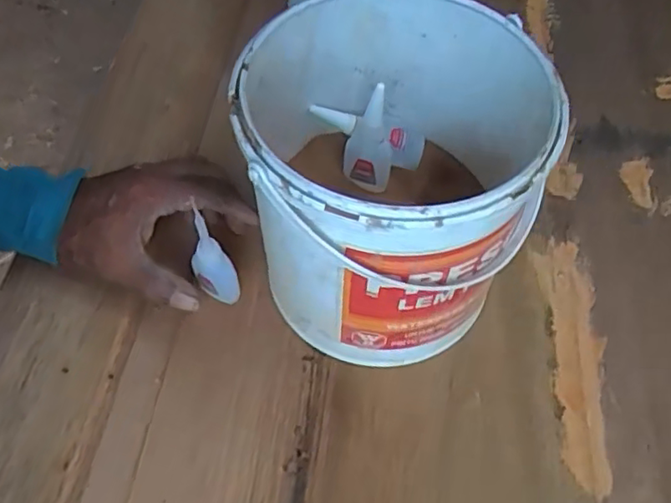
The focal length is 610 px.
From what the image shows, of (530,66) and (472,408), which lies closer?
(530,66)

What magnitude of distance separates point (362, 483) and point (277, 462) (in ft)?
0.187

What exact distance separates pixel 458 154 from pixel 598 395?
208 mm

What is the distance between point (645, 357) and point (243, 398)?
0.299m

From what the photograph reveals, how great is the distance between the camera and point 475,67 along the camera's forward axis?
396 millimetres

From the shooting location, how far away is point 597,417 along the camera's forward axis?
42.5 cm

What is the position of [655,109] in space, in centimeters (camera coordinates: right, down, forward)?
(32.6, -14.4, 59.6)

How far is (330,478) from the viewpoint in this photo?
0.405 metres

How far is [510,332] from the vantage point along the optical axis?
45.2 cm

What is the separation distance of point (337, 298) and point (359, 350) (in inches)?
2.65

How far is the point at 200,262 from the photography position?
1.418 ft

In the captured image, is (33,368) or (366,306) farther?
(33,368)

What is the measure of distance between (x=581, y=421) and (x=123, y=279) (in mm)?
337

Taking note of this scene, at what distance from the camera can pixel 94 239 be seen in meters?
0.440

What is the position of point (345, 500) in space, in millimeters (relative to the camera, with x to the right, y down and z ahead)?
(7, 160, 398)

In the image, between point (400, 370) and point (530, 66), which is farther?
point (400, 370)

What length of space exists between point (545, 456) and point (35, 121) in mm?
1896

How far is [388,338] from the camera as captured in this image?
402mm

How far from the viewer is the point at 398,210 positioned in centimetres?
28.0

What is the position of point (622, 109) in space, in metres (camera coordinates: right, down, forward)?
(0.299, -0.147, 0.612)

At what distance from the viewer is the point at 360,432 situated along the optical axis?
420 mm
